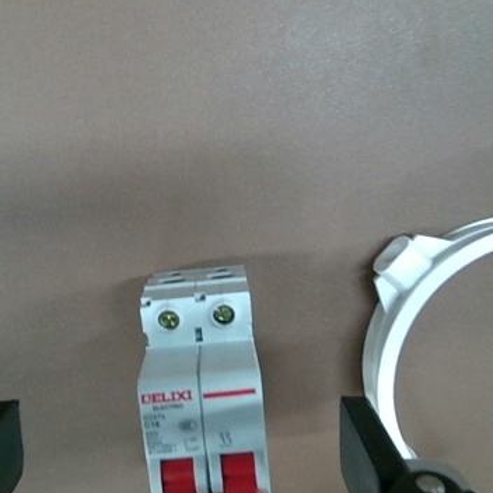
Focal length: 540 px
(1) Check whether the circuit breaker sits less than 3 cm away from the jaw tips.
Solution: Yes.
